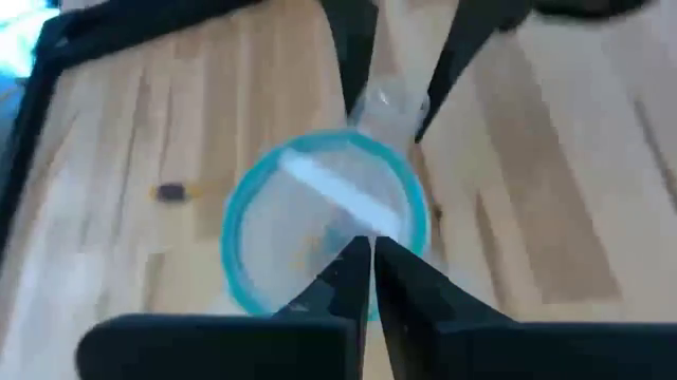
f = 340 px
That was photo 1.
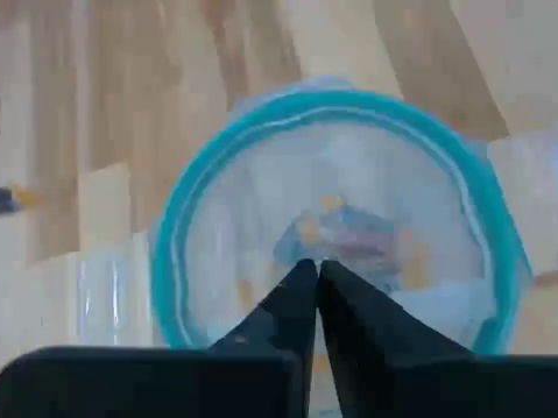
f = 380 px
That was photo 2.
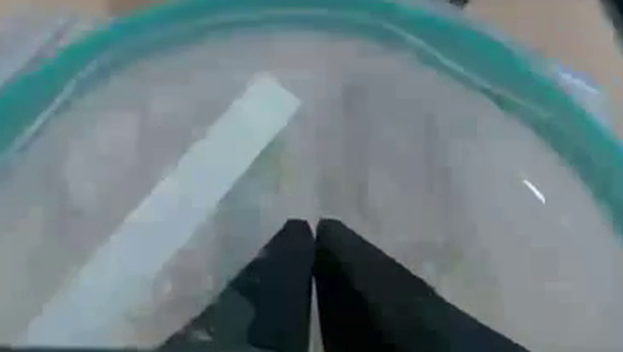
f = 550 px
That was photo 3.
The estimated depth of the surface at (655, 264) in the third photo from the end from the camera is 21.5 centimeters.
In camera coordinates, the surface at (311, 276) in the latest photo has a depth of 8.3 centimeters.
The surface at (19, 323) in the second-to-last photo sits 25.6 centimeters from the camera.
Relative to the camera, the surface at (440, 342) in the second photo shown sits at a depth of 6.0 centimeters.
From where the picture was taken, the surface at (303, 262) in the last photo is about 8.4 centimeters away.
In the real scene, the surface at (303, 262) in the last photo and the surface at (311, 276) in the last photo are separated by 0.3 centimeters, point to point.
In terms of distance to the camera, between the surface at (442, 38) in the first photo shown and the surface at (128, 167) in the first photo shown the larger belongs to the surface at (128, 167) in the first photo shown.
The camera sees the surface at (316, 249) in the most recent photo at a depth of 9.4 centimeters.
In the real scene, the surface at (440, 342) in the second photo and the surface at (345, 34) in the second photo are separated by 22.8 centimeters, point to point.
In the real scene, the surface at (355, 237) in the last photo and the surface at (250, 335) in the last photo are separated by 3.8 centimeters, point to point.
